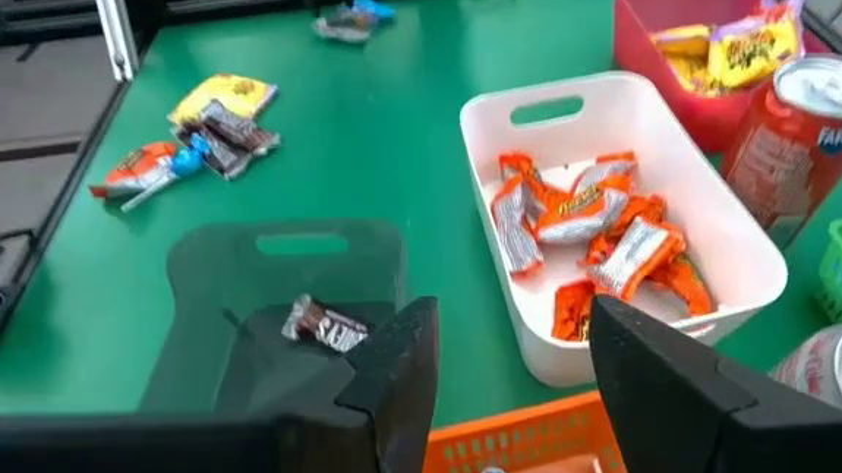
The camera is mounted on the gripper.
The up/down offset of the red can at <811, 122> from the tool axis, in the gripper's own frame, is 29 millimetres up.
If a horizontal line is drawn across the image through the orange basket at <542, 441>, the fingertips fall above it.
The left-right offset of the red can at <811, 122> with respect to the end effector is 170 millimetres right.
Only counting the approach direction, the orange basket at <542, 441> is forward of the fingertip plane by 94 millimetres.
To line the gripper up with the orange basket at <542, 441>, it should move 28 millimetres right and 122 millimetres down.
